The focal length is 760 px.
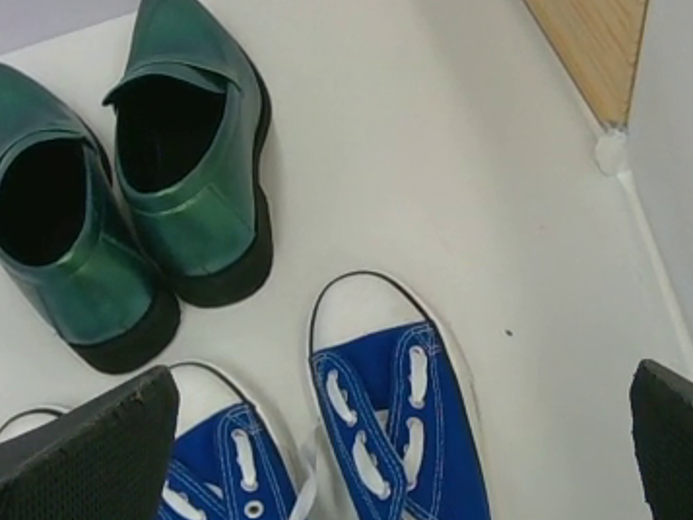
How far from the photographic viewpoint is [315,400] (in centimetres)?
47.7

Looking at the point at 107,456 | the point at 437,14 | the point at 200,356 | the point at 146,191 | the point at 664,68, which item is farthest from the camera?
the point at 437,14

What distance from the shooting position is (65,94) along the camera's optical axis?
26.41 inches

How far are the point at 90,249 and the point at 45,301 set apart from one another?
0.05 meters

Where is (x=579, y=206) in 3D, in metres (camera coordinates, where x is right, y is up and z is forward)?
(0.160, 0.036, 0.512)

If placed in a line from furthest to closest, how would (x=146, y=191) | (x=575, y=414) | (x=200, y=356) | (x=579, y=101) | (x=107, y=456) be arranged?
(x=579, y=101) > (x=200, y=356) > (x=146, y=191) > (x=575, y=414) > (x=107, y=456)

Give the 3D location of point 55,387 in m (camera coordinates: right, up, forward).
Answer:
(-0.194, -0.086, 0.521)

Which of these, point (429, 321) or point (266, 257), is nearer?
point (429, 321)

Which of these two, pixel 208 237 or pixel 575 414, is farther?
pixel 208 237

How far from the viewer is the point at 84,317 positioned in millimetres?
468

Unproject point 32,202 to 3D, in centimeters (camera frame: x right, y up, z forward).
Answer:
(-20.6, 3.7, 51.8)

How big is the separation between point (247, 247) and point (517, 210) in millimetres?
185

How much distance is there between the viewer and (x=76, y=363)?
1.731 feet

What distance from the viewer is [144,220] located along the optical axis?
465mm

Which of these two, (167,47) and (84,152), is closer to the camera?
(84,152)

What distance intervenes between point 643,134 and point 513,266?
0.383ft

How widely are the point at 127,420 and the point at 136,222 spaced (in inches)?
14.22

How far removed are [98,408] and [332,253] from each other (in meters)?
0.41

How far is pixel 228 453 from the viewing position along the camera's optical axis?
1.354 ft

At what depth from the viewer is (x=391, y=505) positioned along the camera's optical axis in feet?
1.18

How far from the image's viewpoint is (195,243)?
479 mm

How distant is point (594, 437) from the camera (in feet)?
1.41

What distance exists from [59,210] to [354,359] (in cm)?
23.1
